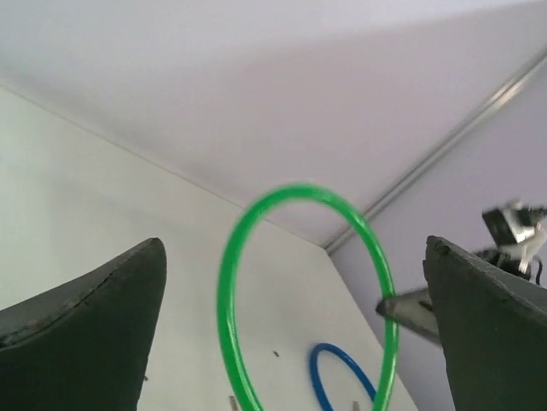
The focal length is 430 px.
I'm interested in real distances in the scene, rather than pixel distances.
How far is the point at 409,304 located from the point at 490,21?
28.83 inches

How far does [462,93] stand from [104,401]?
1.024 metres

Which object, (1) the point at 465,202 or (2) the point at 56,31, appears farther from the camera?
(1) the point at 465,202

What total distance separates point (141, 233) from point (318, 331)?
365mm

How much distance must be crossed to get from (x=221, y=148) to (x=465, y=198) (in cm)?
58.3

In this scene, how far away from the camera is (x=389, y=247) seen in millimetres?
1061

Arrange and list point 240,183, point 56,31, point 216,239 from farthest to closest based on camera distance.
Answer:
point 240,183
point 216,239
point 56,31

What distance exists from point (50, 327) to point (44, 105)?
0.652 m

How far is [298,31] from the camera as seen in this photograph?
2.319 feet

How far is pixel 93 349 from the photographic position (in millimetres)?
100

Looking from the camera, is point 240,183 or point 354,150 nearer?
point 240,183

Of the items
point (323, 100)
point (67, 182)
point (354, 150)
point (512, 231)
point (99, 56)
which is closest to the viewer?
point (512, 231)

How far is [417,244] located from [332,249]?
0.230 metres

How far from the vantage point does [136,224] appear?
584mm

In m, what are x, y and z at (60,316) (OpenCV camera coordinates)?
(-0.042, 0.022, 0.087)

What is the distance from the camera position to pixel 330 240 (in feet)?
3.742

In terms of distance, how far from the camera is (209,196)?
0.824 meters

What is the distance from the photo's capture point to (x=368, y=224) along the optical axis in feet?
3.727

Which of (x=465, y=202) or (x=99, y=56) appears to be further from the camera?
(x=465, y=202)

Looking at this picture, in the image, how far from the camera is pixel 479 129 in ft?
3.340

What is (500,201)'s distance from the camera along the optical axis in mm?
928

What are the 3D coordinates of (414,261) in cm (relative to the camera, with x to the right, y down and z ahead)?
(33.7, 13.3, 100.5)

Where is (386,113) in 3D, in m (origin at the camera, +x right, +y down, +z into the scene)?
(0.246, -0.199, 0.910)
